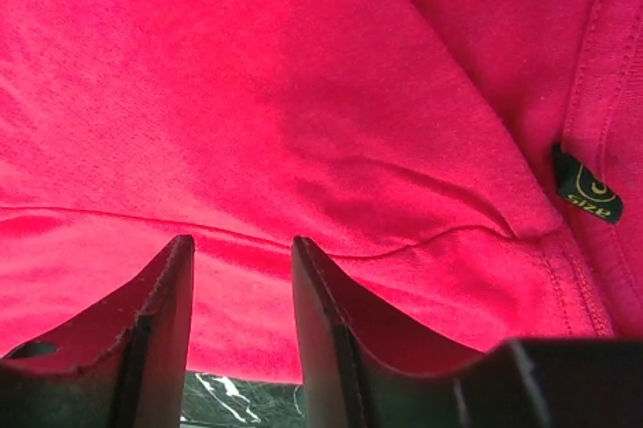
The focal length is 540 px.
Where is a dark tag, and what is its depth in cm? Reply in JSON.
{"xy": [579, 185], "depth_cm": 13.5}
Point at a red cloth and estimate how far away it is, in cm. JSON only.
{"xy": [87, 54], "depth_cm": 15.8}
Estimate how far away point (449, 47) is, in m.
0.128
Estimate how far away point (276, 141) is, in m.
0.155
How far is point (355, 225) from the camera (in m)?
0.163
